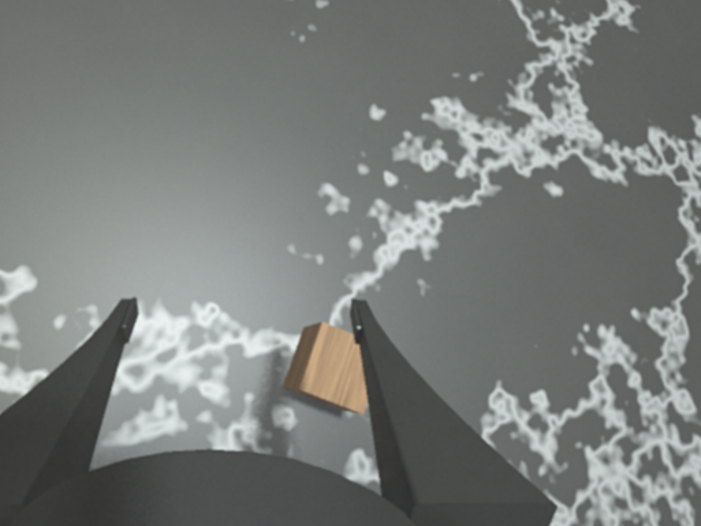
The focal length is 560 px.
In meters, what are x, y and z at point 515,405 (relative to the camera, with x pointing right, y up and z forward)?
(0.087, -0.075, 0.310)

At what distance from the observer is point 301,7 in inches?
12.24

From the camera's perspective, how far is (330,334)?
248 mm

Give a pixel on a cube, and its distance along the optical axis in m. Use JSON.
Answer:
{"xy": [328, 368], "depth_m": 0.245}

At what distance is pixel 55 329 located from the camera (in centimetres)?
23.5

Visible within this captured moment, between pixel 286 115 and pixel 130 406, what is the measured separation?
0.545ft

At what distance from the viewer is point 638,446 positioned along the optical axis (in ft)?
1.089

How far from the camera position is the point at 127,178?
25.9cm

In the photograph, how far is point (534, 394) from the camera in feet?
1.034

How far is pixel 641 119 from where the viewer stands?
383 millimetres

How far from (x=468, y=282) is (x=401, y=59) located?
134 mm

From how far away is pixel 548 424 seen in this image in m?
0.315

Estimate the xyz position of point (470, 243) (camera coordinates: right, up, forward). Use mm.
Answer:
(66, 11, 320)
